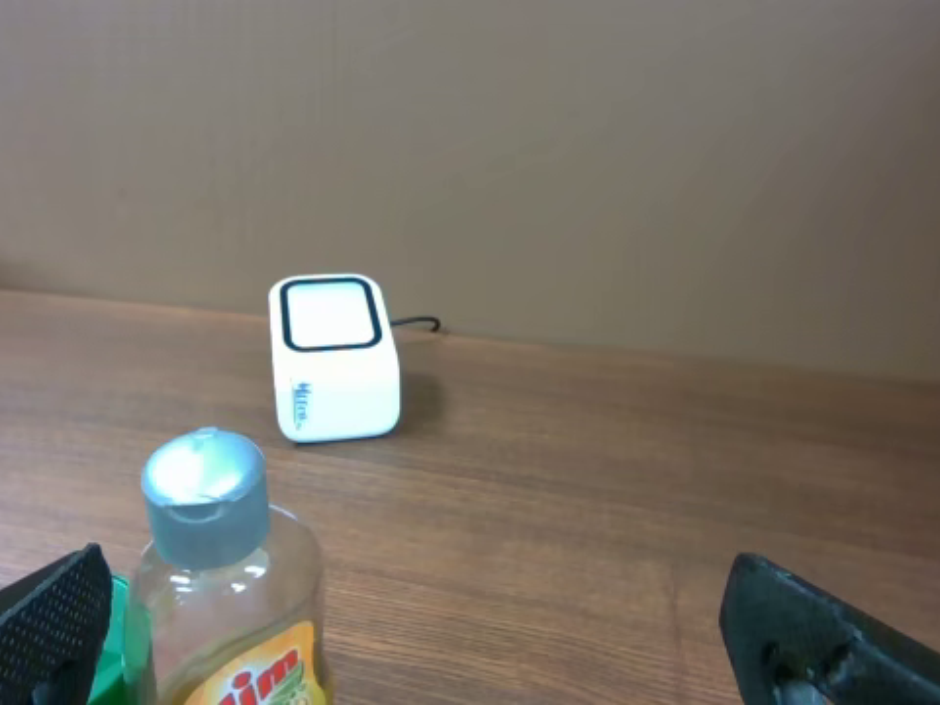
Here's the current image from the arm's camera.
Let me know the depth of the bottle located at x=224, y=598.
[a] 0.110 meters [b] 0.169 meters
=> [b] 0.169 meters
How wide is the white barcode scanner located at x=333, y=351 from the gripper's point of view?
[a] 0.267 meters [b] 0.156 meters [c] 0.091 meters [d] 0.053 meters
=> [c] 0.091 meters
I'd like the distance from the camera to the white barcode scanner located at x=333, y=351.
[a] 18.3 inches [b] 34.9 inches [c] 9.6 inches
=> [a] 18.3 inches
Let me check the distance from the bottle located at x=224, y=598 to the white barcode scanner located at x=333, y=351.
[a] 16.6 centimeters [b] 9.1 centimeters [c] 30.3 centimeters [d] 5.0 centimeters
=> [c] 30.3 centimeters
